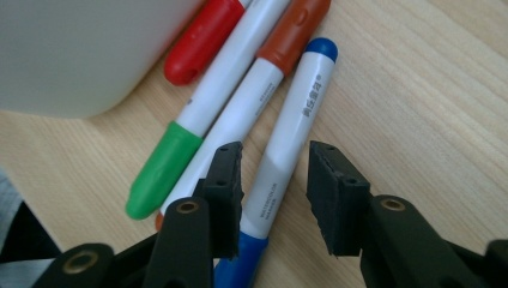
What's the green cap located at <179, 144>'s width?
about 1.5 cm
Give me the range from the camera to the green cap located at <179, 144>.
about 11.3 cm
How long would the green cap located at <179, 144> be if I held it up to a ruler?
about 4.6 cm
